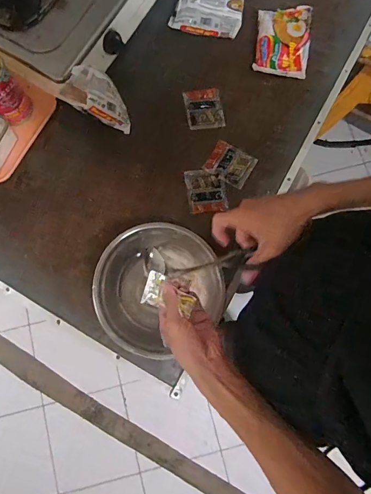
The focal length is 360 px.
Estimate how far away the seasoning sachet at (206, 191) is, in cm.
69.7
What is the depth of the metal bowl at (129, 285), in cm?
62.3
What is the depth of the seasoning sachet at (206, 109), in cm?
73.6
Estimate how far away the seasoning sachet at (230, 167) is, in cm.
70.9
